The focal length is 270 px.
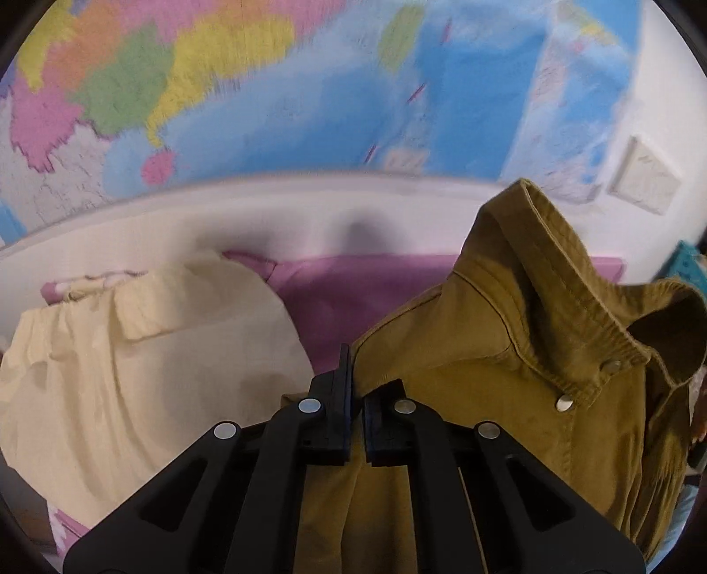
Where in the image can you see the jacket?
(508, 375)

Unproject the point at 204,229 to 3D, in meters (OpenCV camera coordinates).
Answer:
(-0.129, -0.049, 0.205)

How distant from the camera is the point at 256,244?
23.0cm

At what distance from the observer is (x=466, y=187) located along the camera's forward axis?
0.665 ft

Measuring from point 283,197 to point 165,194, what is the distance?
0.320 ft

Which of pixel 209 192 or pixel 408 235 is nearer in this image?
pixel 209 192

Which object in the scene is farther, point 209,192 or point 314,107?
point 209,192

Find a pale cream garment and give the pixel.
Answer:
[146, 375]

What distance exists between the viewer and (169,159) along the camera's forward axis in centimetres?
14.1

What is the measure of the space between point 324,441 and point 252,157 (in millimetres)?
170

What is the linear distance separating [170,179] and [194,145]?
0.038 m

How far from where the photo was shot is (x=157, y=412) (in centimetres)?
12.2

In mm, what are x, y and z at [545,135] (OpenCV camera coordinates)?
(154, -122, 153)

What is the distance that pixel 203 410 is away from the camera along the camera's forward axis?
12.9 centimetres

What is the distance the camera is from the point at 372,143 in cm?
16.2

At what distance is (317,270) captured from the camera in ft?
0.834

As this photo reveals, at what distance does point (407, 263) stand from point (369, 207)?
7.9cm

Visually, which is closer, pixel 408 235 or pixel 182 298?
pixel 182 298

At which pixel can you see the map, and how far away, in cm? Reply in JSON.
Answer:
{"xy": [309, 102], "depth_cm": 13.0}

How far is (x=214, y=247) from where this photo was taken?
8.73 inches
